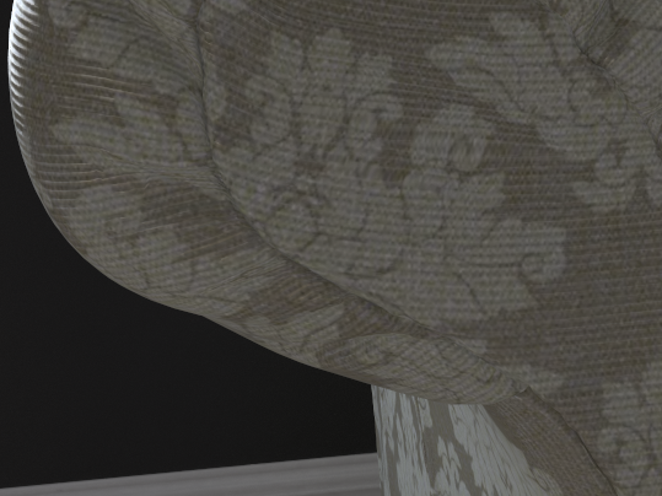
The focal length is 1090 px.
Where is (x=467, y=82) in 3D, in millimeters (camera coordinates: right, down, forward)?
(46, -55, 361)

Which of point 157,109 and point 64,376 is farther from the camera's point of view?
point 64,376

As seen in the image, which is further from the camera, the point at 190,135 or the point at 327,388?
the point at 327,388

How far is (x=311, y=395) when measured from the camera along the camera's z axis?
203 cm

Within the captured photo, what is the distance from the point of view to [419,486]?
27.4 inches

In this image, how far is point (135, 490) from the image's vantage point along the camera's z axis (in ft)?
6.51

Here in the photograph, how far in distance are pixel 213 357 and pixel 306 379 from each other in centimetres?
18

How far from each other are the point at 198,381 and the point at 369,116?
1.69 meters

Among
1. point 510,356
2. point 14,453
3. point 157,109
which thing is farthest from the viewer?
point 14,453

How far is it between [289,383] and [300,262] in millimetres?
1687

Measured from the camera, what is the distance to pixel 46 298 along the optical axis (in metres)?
1.97

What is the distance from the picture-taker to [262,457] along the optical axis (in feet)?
6.63

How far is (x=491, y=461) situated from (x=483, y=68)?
0.21m

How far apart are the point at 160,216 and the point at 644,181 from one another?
0.16m

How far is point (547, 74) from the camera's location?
1.19 ft

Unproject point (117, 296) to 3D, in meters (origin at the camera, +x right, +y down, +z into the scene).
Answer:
(-0.38, 0.09, 1.98)

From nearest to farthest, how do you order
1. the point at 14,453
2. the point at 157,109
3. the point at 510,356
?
the point at 157,109, the point at 510,356, the point at 14,453

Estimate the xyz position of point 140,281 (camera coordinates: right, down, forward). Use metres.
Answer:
(-0.06, 0.01, 0.37)

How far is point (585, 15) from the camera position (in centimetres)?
36

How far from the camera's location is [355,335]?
14.6 inches

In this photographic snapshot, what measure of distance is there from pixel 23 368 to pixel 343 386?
1.86ft

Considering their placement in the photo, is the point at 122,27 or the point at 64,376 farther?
the point at 64,376

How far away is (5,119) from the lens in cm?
195
